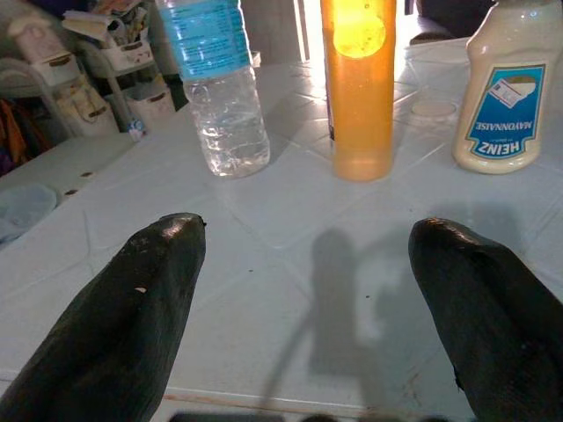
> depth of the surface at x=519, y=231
21.7 cm
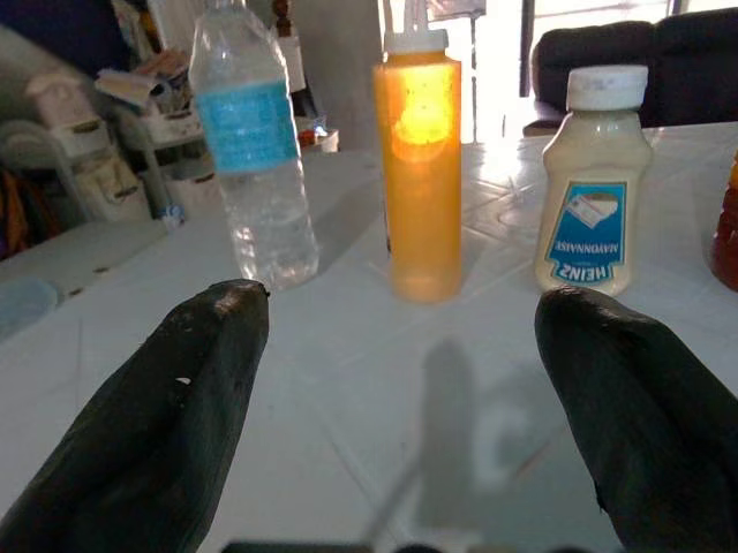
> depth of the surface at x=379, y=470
20.2 cm
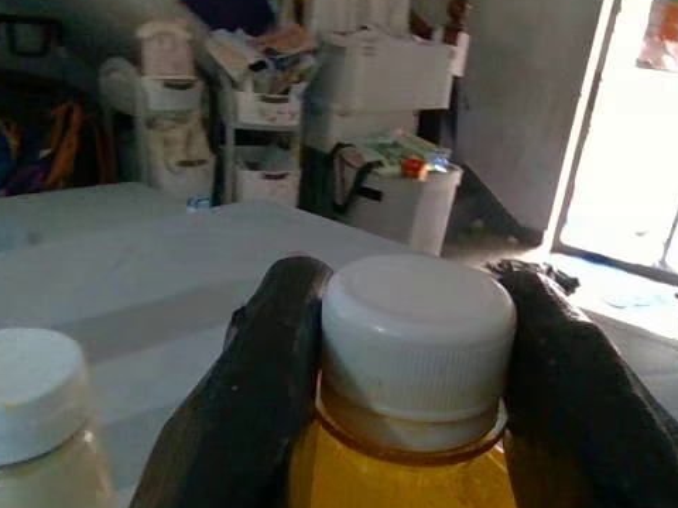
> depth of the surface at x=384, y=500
8.1 cm
